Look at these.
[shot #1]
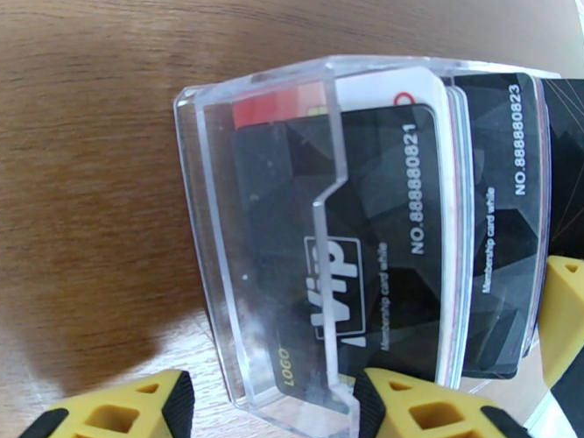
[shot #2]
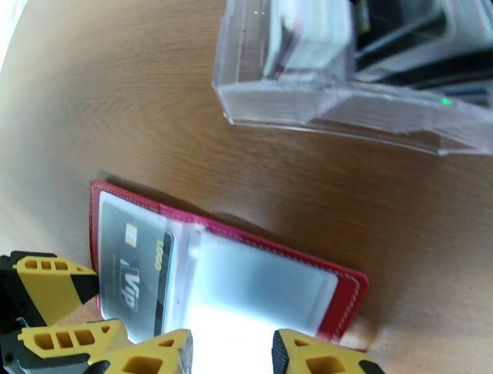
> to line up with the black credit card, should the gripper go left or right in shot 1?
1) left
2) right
2) right
